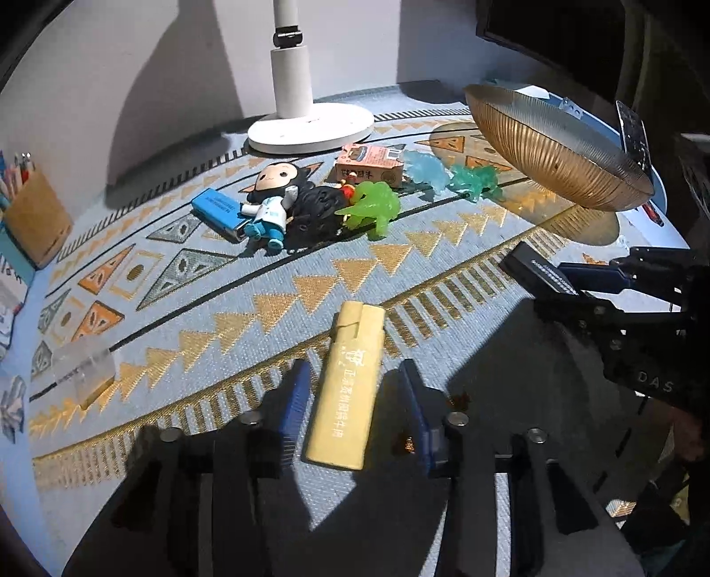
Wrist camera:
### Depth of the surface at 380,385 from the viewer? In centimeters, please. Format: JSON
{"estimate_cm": 12.3}

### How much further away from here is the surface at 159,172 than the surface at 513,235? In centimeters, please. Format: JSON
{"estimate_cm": 8.9}

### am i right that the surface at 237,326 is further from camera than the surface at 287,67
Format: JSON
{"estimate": false}

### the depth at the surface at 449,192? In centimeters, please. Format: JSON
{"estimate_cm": 21.2}

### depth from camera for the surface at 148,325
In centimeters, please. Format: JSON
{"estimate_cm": 14.3}

